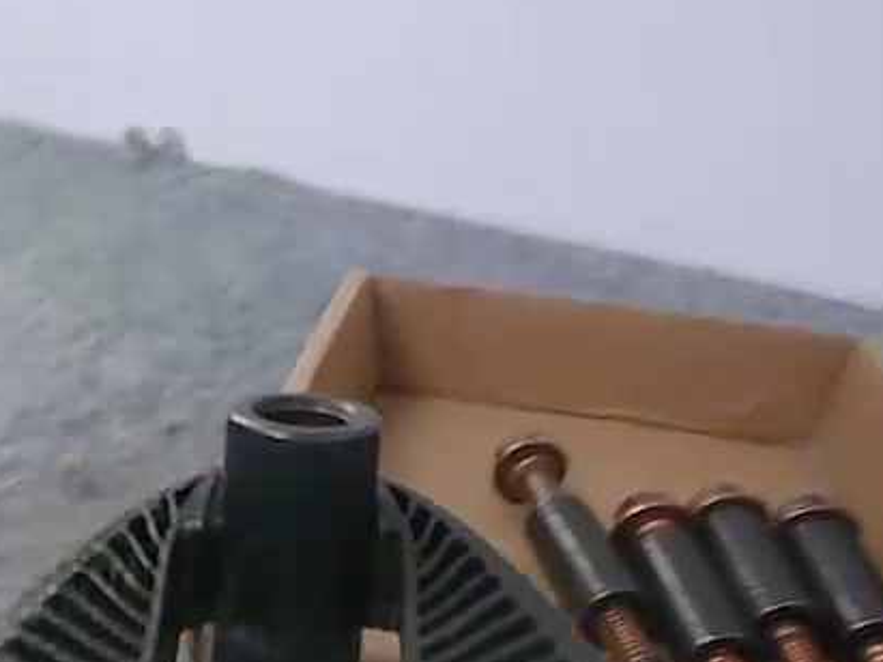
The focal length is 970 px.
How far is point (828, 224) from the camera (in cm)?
39.3
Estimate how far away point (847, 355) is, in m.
0.278
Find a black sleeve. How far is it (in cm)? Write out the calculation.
Location: (299, 559)
Endpoints: (219, 551), (375, 564)
Apparent span = sqrt((375 - 219)**2 + (564 - 551)**2) = 157 px
Actual span ~ 1.9 cm
Depth = focal length * actual span / apparent span = 970 * 1.9 / 157 = 11.7 cm
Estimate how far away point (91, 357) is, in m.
0.325
